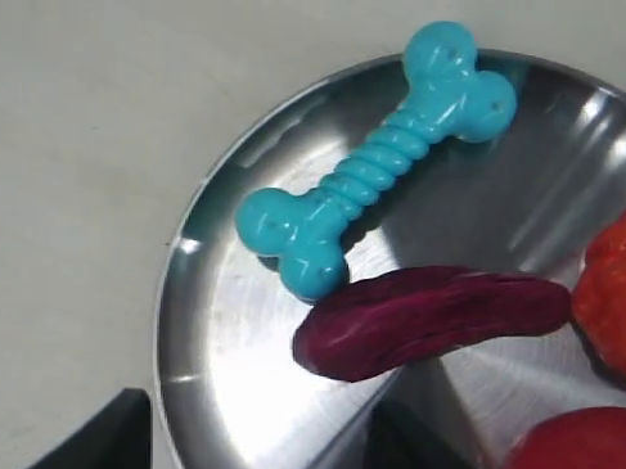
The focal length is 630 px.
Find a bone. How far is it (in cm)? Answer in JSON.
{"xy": [377, 159], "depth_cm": 28.3}
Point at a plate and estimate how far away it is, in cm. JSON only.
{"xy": [248, 387], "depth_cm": 30.5}
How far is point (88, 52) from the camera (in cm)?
36.1
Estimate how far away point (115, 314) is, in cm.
33.3
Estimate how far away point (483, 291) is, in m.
0.261
